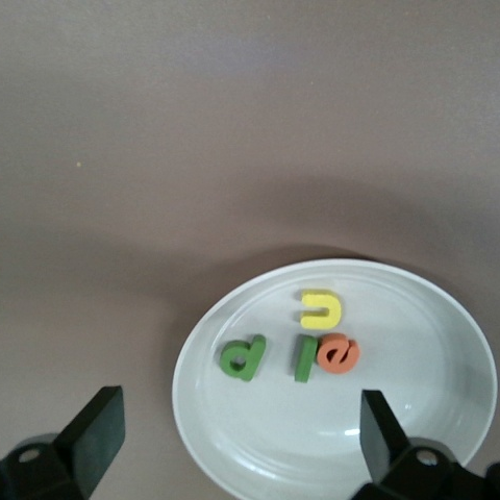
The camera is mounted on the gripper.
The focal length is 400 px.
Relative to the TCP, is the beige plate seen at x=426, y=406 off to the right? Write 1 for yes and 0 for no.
1
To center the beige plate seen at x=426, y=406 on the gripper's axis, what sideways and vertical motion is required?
The gripper should go 114 millimetres to the right and 55 millimetres down.
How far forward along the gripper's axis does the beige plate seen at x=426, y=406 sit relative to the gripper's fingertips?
96 millimetres along the approach axis.
